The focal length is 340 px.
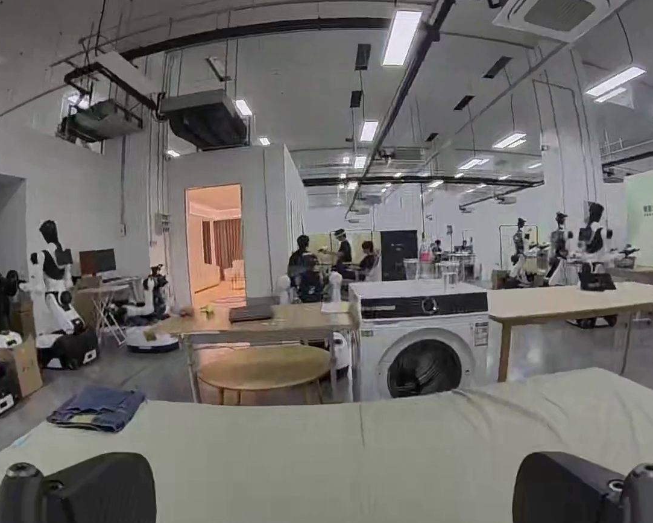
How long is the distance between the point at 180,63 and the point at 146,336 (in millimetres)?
6417

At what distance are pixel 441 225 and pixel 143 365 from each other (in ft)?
22.01

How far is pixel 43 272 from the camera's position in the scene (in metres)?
2.77

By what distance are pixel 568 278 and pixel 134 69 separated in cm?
683.4

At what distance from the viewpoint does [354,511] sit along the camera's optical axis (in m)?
0.52

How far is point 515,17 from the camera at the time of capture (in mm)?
2511

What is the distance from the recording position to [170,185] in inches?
246.12

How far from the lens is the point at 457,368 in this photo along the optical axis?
1.44 meters

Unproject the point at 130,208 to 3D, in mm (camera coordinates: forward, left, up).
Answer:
(5539, 3525, 1014)

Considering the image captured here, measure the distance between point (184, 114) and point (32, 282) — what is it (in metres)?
3.38

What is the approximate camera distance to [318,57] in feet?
21.23

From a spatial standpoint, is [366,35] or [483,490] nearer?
[483,490]

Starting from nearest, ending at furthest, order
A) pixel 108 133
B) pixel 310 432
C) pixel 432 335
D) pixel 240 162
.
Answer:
pixel 310 432 → pixel 432 335 → pixel 108 133 → pixel 240 162

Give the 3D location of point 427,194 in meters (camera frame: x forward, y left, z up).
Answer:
(7.687, -2.339, 1.579)

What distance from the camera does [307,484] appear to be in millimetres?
606

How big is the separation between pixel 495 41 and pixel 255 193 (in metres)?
5.70

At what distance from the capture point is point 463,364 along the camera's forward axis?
4.656ft

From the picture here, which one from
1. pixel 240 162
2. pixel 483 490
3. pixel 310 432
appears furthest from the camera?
pixel 240 162

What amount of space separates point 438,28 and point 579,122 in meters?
4.17

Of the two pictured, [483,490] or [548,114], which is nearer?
[483,490]

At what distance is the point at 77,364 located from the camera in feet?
9.19

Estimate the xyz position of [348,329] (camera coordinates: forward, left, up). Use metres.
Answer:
(1.460, -0.094, -0.291)

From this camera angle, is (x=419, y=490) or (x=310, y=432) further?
(x=310, y=432)
